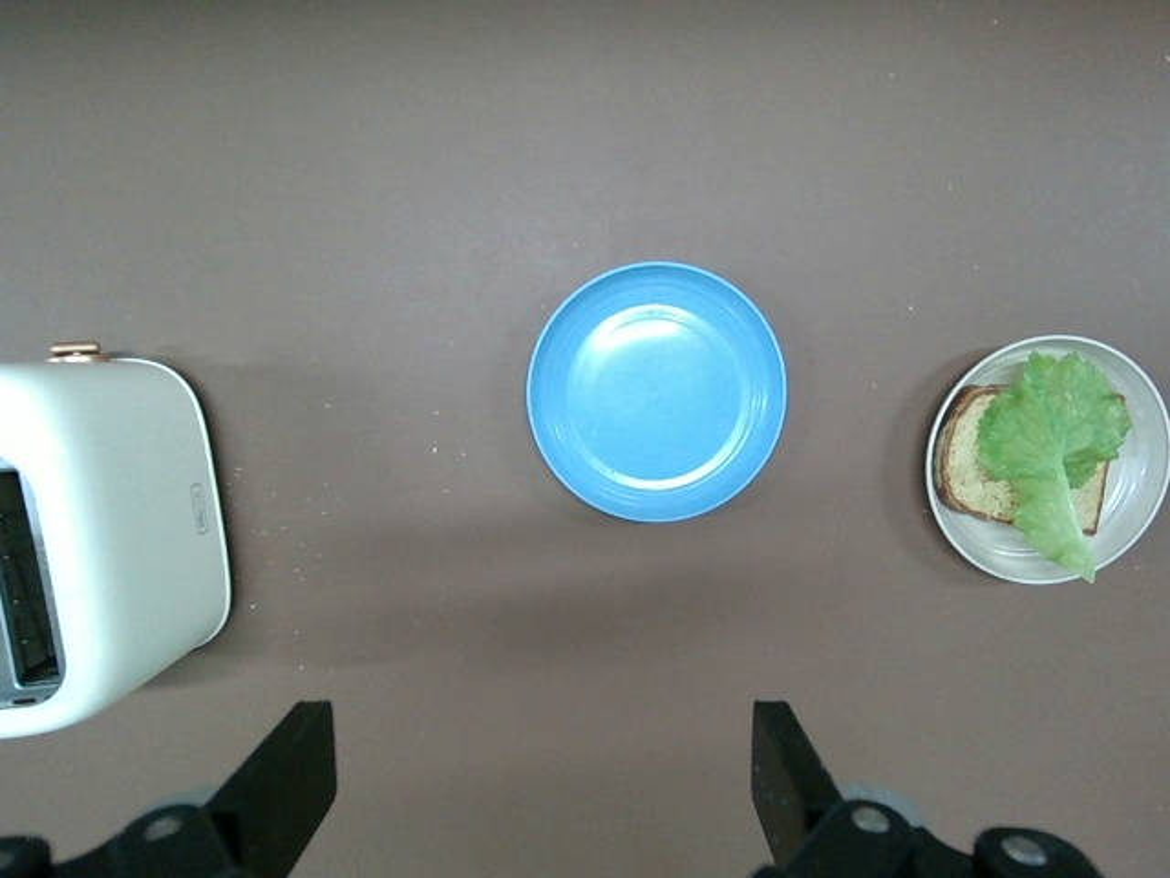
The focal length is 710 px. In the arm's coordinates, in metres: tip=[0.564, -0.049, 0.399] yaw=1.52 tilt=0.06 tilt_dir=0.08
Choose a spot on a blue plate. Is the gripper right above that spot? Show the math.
Blue plate: pixel (655, 374)
Spot straight below the gripper: (574, 453)
Gap right in the picture ≈ 0.064 m
Gap up in the picture ≈ 0.060 m
Picture right, in the arm's axes = (cos(yaw), sin(yaw)) = (cos(1.52), sin(1.52)) = (0.051, 0.999)
Picture up, in the arm's axes = (-sin(yaw), cos(yaw)) = (-0.999, 0.051)
Move = gap right × picture right + gap up × picture up = 0.064 × (0.051, 0.999) + 0.060 × (-0.999, 0.051) = (-0.057, 0.067) m
Target = tip + move = (0.564, -0.049) + (-0.057, 0.067) = (0.507, 0.018) m
Distance to move = √((-0.057)² + 0.067²) = 0.088 m
Lined up (within 0.02 m)? 0.088 ≥ 0.02, so no
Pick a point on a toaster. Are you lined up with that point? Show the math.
Toaster: pixel (116, 577)
Spot straight below the gripper: (574, 453)
Gap right in the picture ≈ -0.279 m
Gap up in the picture ≈ -0.049 m
Picture right, in the arm's axes = (cos(yaw), sin(yaw)) = (cos(1.52), sin(1.52)) = (0.051, 0.999)
Picture up, in the arm's axes = (-sin(yaw), cos(yaw)) = (-0.999, 0.051)
Move = gap right × picture right + gap up × picture up = -0.279 × (0.051, 0.999) + (-0.049) × (-0.999, 0.051) = (0.035, -0.281) m
Target = tip + move = (0.564, -0.049) + (0.035, -0.281) = (0.599, -0.330) m
Distance to move = √(0.035² + (-0.281)²) = 0.283 m
Lined up (within 0.02 m)? 0.283 ≥ 0.02, so no
